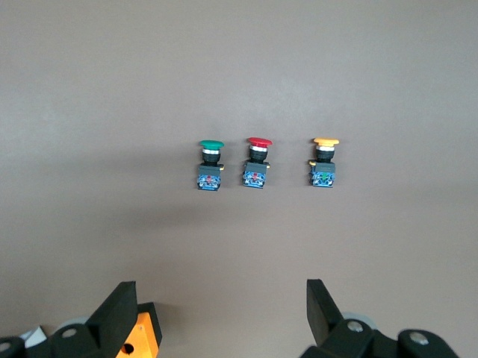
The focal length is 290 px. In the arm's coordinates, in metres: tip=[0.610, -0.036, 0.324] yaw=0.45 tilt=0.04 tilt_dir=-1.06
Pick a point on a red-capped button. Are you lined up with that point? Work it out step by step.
Red-capped button: at (258, 142)
Spot straight below the gripper: (231, 185)
Gap right in the picture ≈ 0.042 m
Gap up in the picture ≈ 0.073 m
Picture right, in the arm's axes = (cos(yaw), sin(yaw)) = (cos(0.45), sin(0.45)) = (0.900, 0.435)
Picture up, in the arm's axes = (-sin(yaw), cos(yaw)) = (-0.435, 0.900)
Move = gap right · picture right + gap up · picture up = 0.042 · (0.900, 0.435) + 0.073 · (-0.435, 0.900) = (0.006, 0.084) m
Target = tip + move = (0.610, -0.036) + (0.006, 0.084) = (0.616, 0.048) m
Length of the move = √(0.006² + 0.084²) = 0.084 m
Lined up (within 0.02 m)? 0.084 ≥ 0.02, so no
